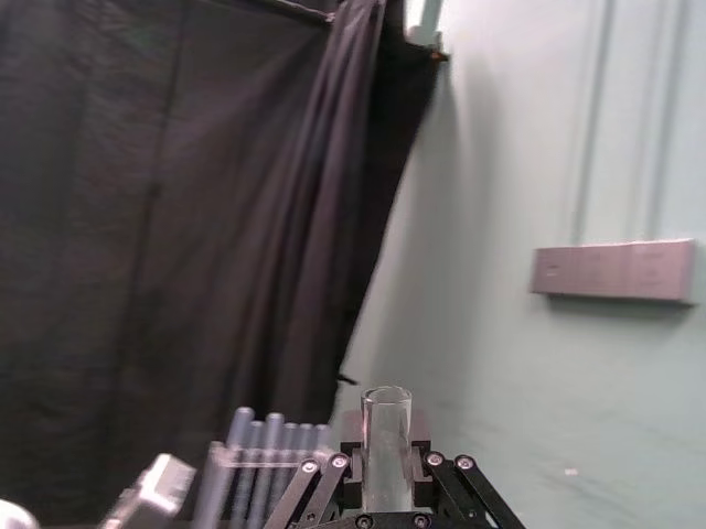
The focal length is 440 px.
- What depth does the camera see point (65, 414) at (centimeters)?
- approximately 101.8 cm
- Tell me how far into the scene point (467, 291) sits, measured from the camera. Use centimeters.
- approximately 95.0 cm
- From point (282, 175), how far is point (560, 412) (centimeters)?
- approximately 85.4 cm
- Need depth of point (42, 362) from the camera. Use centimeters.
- approximately 101.1 cm
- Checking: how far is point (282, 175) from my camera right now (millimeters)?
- approximately 1162 mm
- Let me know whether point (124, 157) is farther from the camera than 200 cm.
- no
